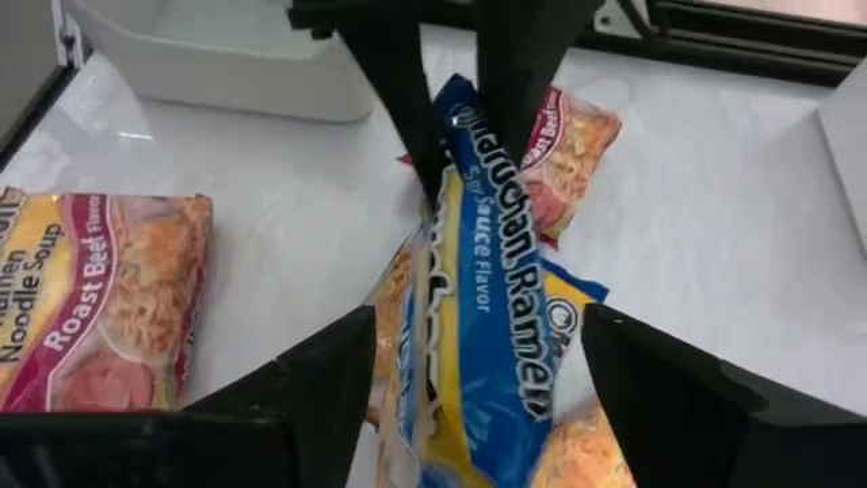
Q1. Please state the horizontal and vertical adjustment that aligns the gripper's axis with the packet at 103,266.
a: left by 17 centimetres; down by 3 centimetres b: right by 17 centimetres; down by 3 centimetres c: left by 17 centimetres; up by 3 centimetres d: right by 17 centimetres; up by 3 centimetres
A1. a: left by 17 centimetres; down by 3 centimetres

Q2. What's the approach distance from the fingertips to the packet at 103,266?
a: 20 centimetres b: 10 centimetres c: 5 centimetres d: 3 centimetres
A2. b: 10 centimetres

